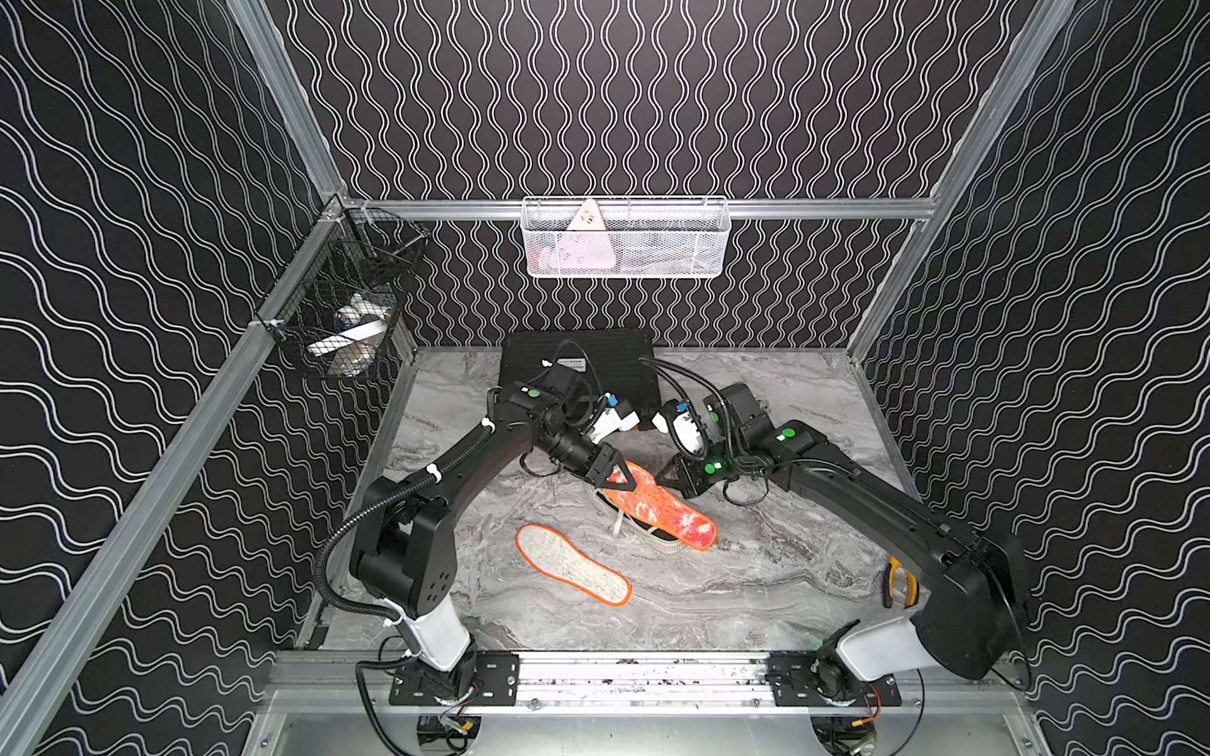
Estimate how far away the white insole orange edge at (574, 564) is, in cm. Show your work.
Edges: (517, 532), (630, 596)
Physical size ≈ 24.5 cm
Size in pixels = √((630 − 517)² + (596 − 532)²) = 130 px
Focal length ≈ 470 px
Distance = focal length × physical size / size in pixels = 470 × 24.5 / 130 = 88.6 cm
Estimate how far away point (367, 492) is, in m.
0.472
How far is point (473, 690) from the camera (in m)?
0.740
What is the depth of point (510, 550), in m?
0.901
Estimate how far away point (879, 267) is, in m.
1.079
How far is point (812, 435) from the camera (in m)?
0.590
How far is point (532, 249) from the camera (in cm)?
89.4
